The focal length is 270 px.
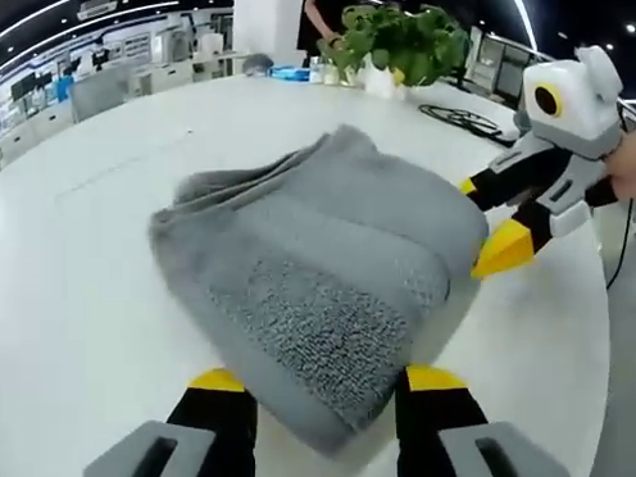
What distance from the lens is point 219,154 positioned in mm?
309

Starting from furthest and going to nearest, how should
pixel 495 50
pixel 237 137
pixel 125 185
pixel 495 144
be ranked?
pixel 495 50, pixel 495 144, pixel 237 137, pixel 125 185

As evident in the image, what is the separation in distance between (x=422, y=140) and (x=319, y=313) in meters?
0.394

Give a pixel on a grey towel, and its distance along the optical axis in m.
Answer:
(322, 264), 0.122 m

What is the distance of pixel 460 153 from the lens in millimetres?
386

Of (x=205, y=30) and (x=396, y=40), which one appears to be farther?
(x=205, y=30)

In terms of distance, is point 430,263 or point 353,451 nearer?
point 353,451

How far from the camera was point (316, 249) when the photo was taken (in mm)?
131

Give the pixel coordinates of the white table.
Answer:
(53, 303)

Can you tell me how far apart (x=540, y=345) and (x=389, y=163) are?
0.585 ft

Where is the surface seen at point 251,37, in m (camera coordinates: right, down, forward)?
(-0.882, -2.502, 2.655)

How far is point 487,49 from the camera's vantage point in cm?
417.0

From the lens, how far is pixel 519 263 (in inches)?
5.51

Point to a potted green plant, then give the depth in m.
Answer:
(405, 41), 0.496 m

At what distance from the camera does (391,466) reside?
0.087 metres

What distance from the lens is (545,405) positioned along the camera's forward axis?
9.7 centimetres

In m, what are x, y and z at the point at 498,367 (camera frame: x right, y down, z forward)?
(0.107, 0.078, 0.123)

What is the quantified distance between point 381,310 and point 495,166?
178 millimetres

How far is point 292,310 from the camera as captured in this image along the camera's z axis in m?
0.102

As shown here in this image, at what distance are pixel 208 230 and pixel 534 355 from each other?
218 millimetres
